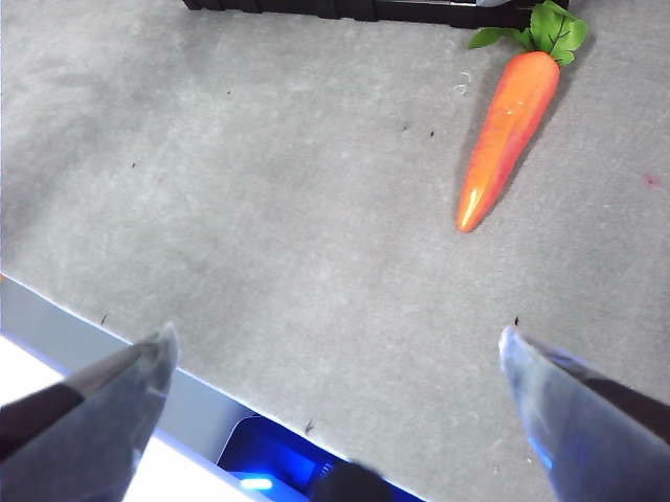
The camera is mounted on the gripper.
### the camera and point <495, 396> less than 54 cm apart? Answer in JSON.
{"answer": true}

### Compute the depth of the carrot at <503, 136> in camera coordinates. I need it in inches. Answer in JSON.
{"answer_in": 13.2}

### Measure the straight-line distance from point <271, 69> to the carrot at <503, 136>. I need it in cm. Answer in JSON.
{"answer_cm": 24.4}

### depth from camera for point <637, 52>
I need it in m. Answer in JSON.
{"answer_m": 0.357}

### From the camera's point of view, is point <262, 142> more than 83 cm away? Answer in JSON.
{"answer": false}

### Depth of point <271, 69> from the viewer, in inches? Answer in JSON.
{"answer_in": 18.3}

